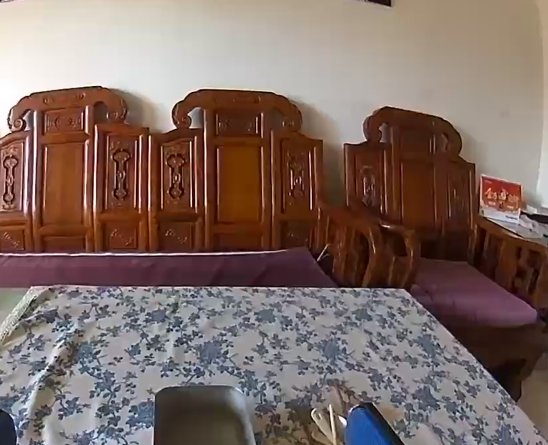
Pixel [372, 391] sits 64 centimeters from the camera.
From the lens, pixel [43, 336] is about 67 centimeters away.
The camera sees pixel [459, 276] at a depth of 156 centimeters.
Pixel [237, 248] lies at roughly 164 centimeters from the camera.
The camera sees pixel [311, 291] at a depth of 102 centimeters.
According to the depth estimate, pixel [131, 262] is 142 centimeters from the camera.
